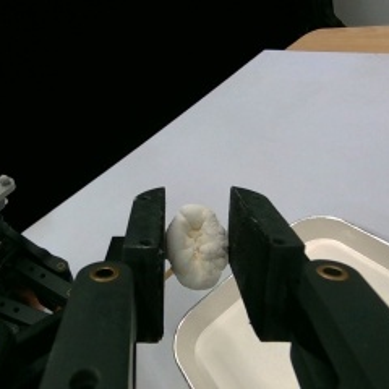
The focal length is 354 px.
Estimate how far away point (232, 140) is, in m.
0.432
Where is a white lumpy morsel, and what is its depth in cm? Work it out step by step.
Location: (196, 243)
Edges: (197, 205), (197, 289)
Size in the image = 289 - 205 = 84 px
Real size ≈ 2.2 cm
Depth = focal length · real size / size in the image = 354 · 2.2 / 84 = 9.3 cm
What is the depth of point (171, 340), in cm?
26.7
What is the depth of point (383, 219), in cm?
25.0
